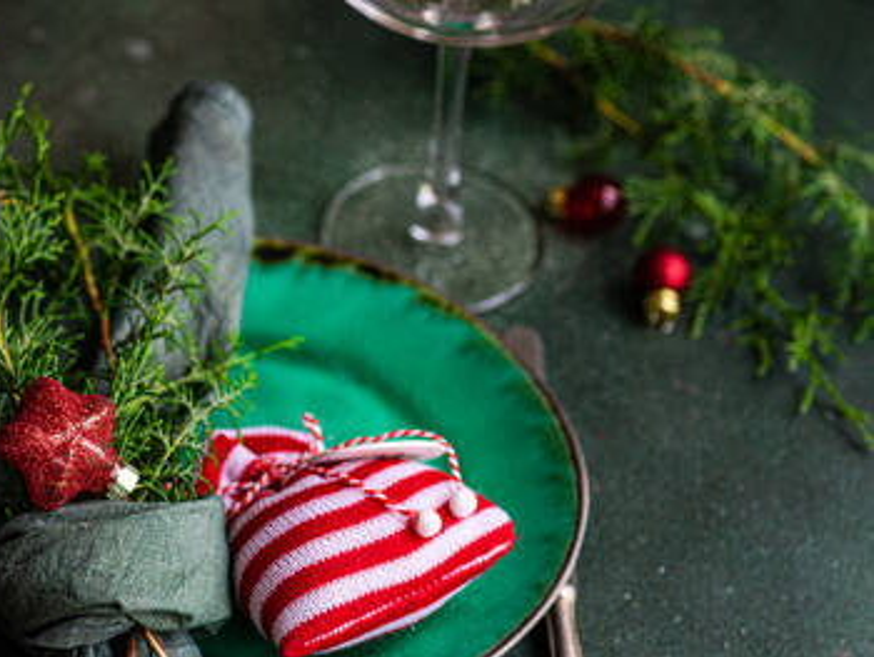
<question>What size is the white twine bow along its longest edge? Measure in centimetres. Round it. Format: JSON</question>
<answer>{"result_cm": 8}</answer>
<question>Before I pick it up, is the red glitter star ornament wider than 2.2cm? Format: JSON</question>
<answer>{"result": true}</answer>
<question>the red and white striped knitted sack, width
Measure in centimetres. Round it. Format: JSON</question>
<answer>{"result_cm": 6}</answer>
